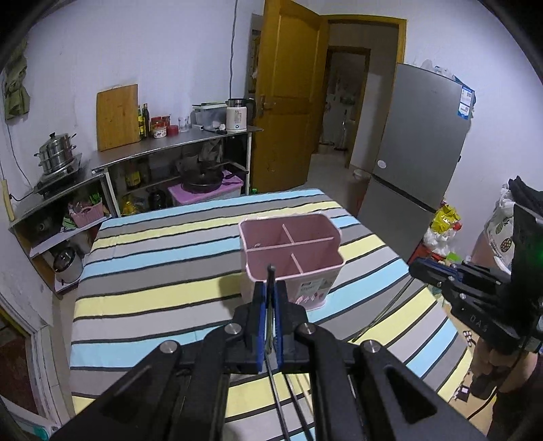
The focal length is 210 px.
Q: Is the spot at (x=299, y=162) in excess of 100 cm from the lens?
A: Yes
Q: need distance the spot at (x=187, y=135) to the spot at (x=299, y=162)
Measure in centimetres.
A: Roughly 121.8 cm
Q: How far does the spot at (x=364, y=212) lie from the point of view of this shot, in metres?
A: Roughly 1.321 m
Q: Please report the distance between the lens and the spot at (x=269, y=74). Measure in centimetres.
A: Roughly 126.9 cm
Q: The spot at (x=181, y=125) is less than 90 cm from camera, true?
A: No
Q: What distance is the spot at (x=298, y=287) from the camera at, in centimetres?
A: Roughly 29.3 cm
